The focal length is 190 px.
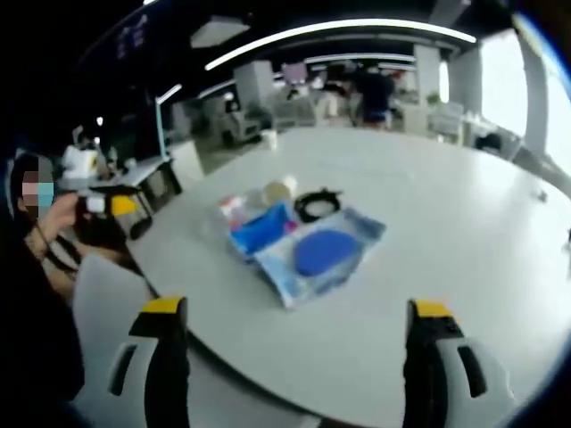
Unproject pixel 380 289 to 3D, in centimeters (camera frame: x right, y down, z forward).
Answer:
(12.7, 10.5, 24.2)

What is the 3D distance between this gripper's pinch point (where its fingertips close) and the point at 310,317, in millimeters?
130

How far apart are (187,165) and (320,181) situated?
185.7cm

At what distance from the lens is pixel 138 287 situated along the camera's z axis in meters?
0.285

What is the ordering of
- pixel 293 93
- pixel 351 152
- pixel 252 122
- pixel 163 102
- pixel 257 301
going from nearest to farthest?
pixel 257 301 → pixel 351 152 → pixel 293 93 → pixel 252 122 → pixel 163 102

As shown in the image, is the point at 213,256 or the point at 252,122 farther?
the point at 252,122

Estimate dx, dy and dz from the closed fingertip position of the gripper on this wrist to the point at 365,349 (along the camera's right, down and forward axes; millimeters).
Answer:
(76, 107, 50)

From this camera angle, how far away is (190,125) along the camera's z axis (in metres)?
4.154

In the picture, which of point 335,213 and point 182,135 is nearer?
point 335,213

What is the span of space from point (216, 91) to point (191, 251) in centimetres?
561.4

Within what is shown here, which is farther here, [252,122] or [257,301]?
[252,122]

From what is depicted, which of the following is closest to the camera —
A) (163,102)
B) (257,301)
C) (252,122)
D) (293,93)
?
(257,301)

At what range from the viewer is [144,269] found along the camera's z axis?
0.334m

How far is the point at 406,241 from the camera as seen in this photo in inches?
11.87

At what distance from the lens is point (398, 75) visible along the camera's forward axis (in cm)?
344.8

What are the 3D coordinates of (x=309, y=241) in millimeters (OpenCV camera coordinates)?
(27, 41, 322)

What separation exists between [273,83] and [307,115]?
3299mm

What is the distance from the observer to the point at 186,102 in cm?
388.2

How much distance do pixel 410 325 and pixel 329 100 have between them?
270.9 cm

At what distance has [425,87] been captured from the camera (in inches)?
123.82

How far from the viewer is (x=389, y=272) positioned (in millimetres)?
261

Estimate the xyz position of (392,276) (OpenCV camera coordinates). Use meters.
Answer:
(0.152, 0.092, 0.254)

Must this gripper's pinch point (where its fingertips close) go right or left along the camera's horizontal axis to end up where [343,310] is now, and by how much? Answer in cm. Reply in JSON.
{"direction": "right", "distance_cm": 5.7}

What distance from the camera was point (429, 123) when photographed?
209.8cm

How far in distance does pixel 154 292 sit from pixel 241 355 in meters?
0.235

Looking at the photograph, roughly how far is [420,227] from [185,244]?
0.514m

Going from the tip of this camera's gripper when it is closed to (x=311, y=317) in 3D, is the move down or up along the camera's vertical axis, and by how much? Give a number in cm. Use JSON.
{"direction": "down", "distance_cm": 8.0}
